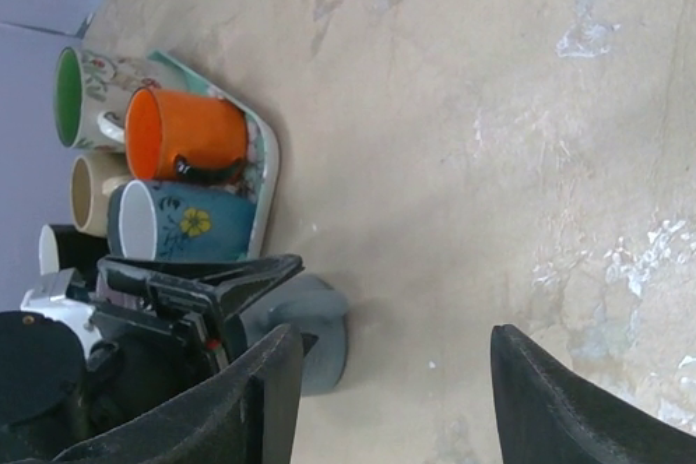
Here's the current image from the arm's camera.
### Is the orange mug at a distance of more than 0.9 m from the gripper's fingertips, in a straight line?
no

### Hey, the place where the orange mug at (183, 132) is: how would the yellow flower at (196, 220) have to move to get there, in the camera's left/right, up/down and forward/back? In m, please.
left by 0.015, up by 0.077, forward by 0.011

